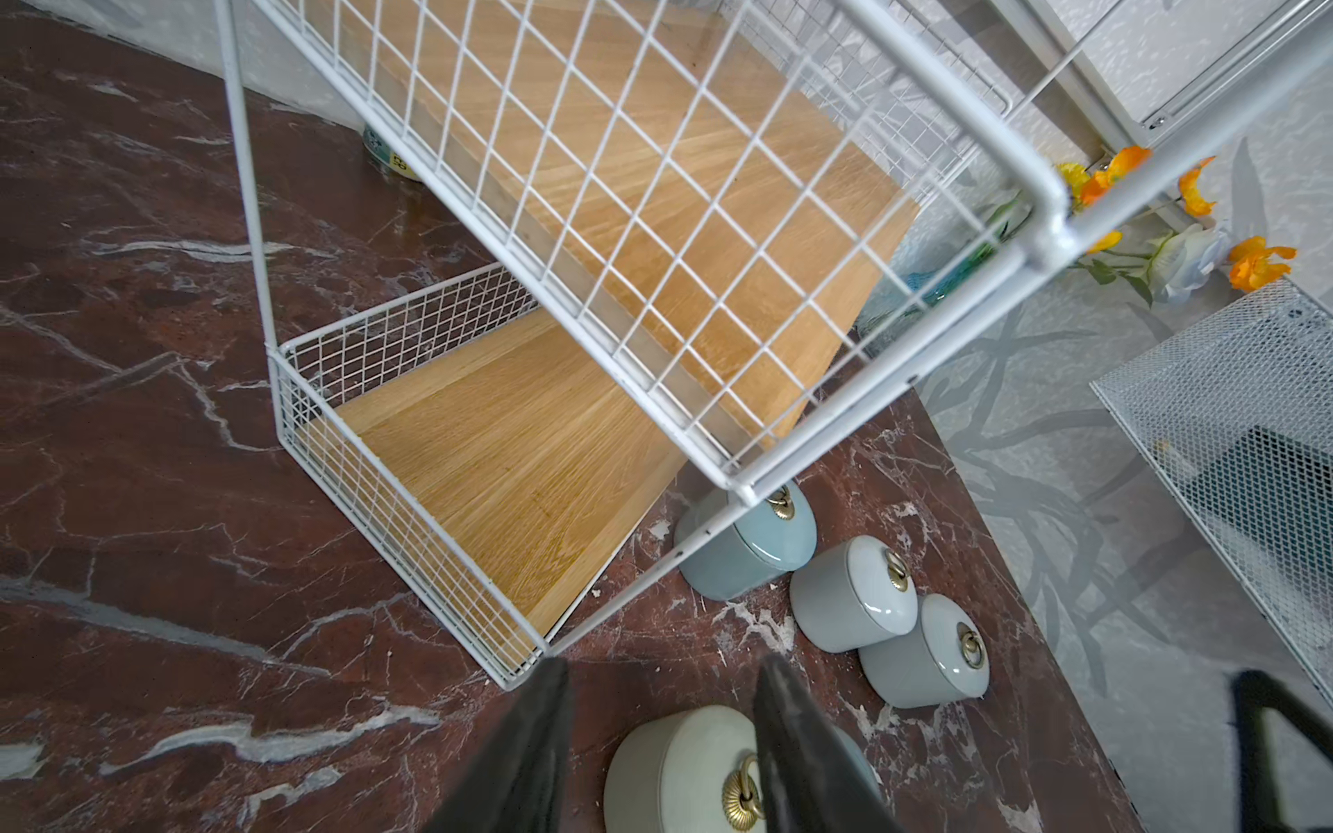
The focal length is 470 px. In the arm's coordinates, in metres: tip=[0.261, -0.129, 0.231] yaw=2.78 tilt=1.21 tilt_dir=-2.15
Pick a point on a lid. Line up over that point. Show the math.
Lid: at (960, 654)
Going straight down, the gripper lands at: (453, 768)
Error right in the picture: about 0.350 m
Error up in the picture: about 0.073 m
Picture right, in the arm's axes = (cos(yaw), sin(yaw)) = (cos(2.78), sin(2.78)) = (-0.935, 0.354)
Picture up, in the arm's axes = (-sin(yaw), cos(yaw)) = (-0.354, -0.935)
Move = error right * picture right + error up * picture up = 0.350 * (-0.935, 0.354) + 0.073 * (-0.354, -0.935) = (-0.353, 0.056) m
Goal = tip + move = (0.261, -0.129) + (-0.353, 0.056) = (-0.092, -0.073) m
Length of the move = sqrt((-0.353)^2 + 0.056^2) = 0.357 m
Lined up before moving (within 0.02 m)? 0.357 >= 0.02, so no
